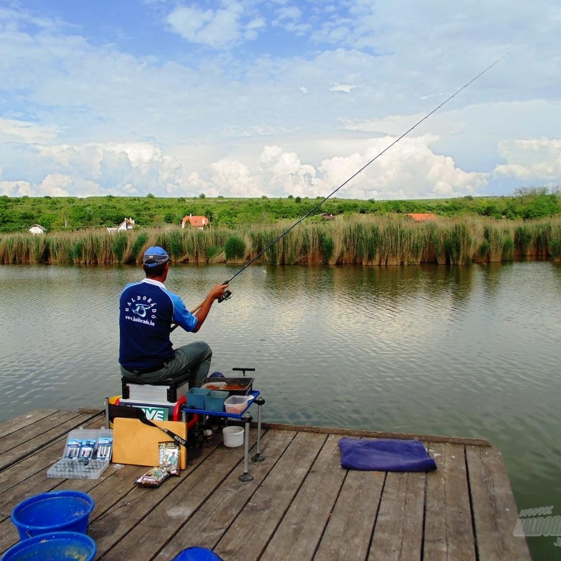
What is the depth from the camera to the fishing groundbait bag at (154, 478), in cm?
435.2
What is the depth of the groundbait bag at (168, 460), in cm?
457.8
